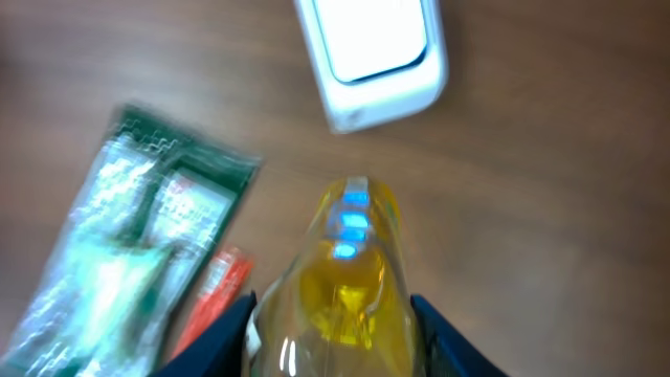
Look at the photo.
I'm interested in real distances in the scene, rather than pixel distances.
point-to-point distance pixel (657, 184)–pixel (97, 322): 50 cm
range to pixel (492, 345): 31 cm
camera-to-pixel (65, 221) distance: 33 cm
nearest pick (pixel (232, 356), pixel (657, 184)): pixel (232, 356)
